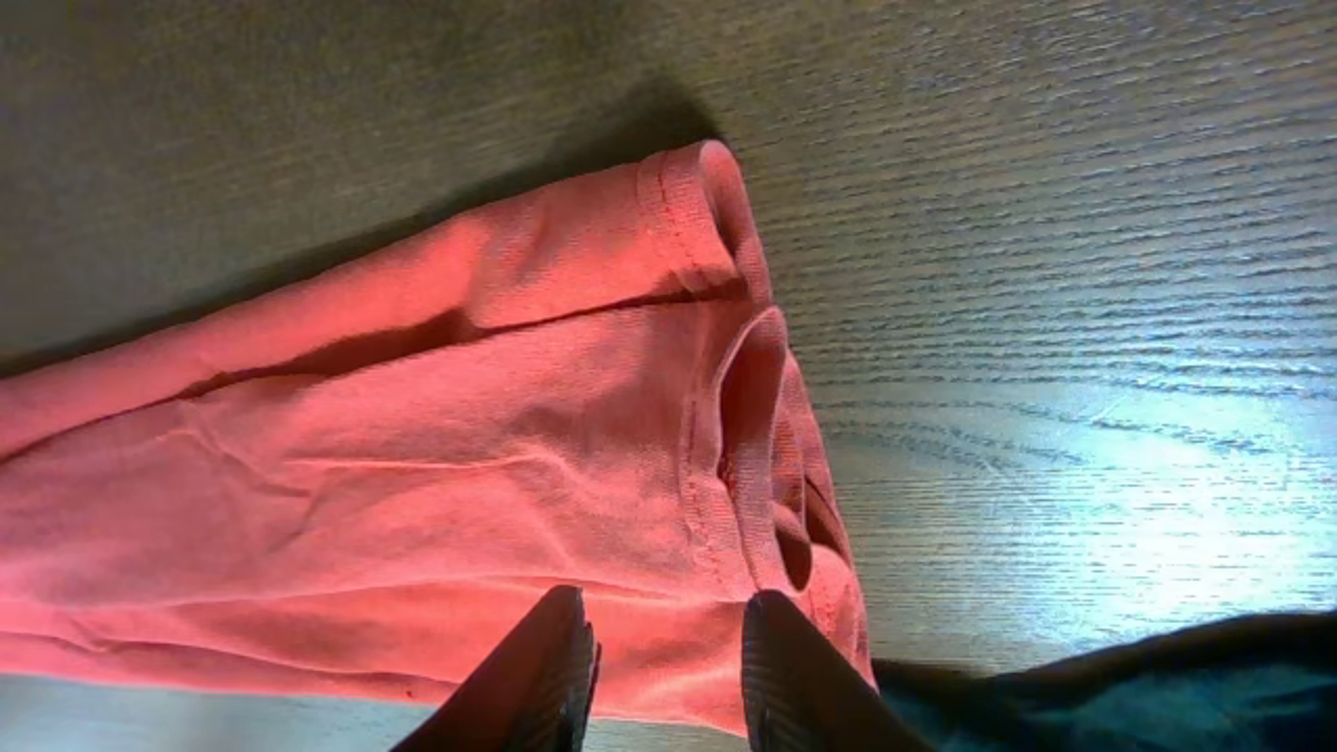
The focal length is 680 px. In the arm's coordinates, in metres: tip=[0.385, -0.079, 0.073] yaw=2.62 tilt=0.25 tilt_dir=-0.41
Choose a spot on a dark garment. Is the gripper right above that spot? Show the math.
Dark garment: at (1131, 700)
Spot straight below the gripper: (715, 465)
Gap right in the image ≈ 0.105 m
Gap up in the image ≈ -0.079 m
Image right, in the arm's axes = (cos(yaw), sin(yaw)) = (cos(2.62), sin(2.62)) = (-0.867, 0.498)
Image up, in the arm's axes = (-sin(yaw), cos(yaw)) = (-0.498, -0.867)
Move = gap right · image right + gap up · image up = 0.105 · (-0.867, 0.498) + (-0.079) · (-0.498, -0.867) = (-0.052, 0.121) m
Target = tip + move = (0.385, -0.079) + (-0.052, 0.121) = (0.333, 0.042) m
Length of the move = √((-0.052)² + 0.121²) = 0.132 m
Lined up (within 0.02 m)? 0.132 ≥ 0.02, so no
